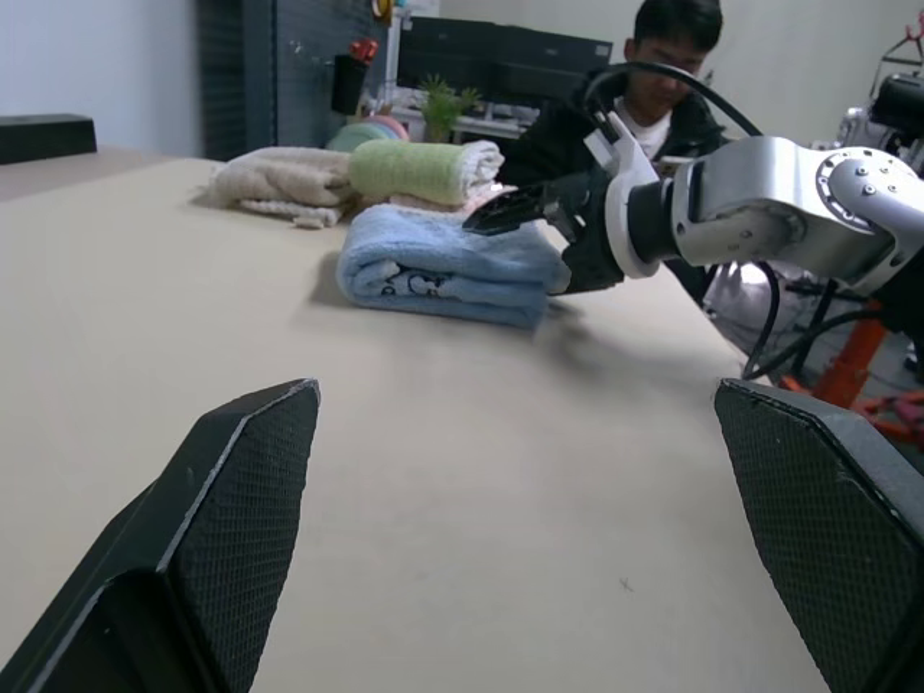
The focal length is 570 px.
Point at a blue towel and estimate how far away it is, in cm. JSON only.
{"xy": [409, 260], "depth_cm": 36.7}
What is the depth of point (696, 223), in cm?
31.1
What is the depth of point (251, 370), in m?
0.274
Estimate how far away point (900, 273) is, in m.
0.296
